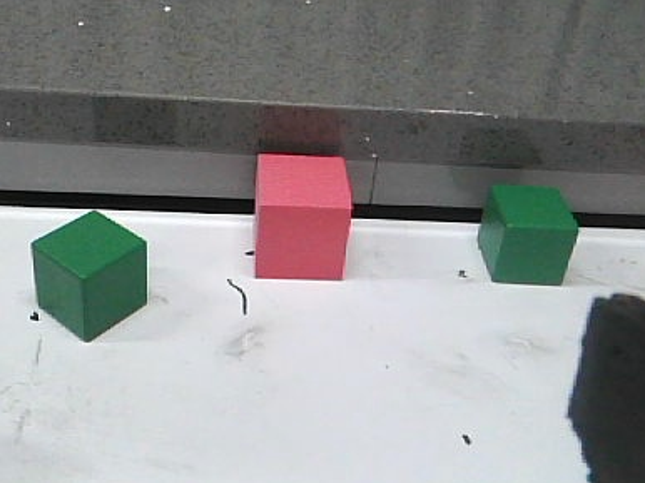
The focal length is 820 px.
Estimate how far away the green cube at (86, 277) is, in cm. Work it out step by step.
Real size ≈ 7.4 cm
Edge pixels: (39, 303), (146, 245)
Apparent size = √((146 - 39)² + (303 - 245)²) = 122 px
Distance = focal length × real size / apparent size = 820 × 7.4 / 122 = 49.7 cm
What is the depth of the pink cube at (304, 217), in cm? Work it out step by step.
Real size ≈ 8.1 cm
Edge pixels: (304, 156), (304, 278)
Apparent size = 278 - 156 = 122 px
Distance = focal length × real size / apparent size = 820 × 8.1 / 122 = 54.4 cm
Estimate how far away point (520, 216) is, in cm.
54.0
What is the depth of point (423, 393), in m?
0.467
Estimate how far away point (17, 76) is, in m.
0.554
